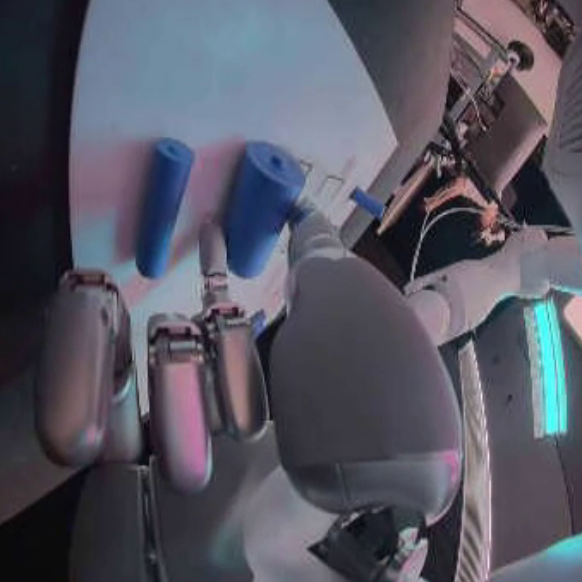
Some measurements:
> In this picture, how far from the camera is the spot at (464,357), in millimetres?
2572 millimetres
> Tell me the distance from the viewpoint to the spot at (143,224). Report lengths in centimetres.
7.9 centimetres
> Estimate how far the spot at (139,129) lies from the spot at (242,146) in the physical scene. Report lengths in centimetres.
5.5 centimetres
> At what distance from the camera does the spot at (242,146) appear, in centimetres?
10.6 centimetres
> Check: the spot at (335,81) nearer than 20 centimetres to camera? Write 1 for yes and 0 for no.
1
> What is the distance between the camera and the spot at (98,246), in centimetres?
7.5 centimetres
